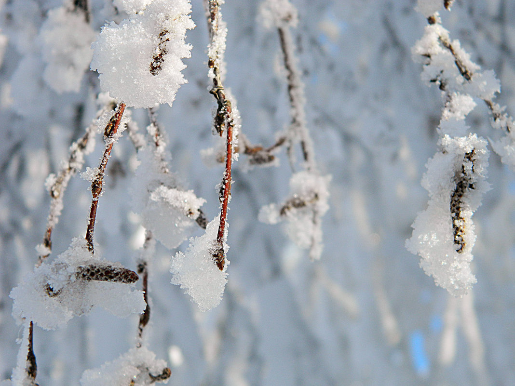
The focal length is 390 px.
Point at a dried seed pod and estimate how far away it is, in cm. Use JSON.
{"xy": [106, 273], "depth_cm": 13.1}
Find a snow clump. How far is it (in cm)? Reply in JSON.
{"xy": [73, 290], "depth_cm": 13.7}
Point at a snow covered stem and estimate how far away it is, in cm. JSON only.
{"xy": [101, 172], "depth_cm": 13.0}
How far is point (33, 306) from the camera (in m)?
0.137
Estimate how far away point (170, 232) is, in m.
0.169
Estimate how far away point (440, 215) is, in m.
0.148
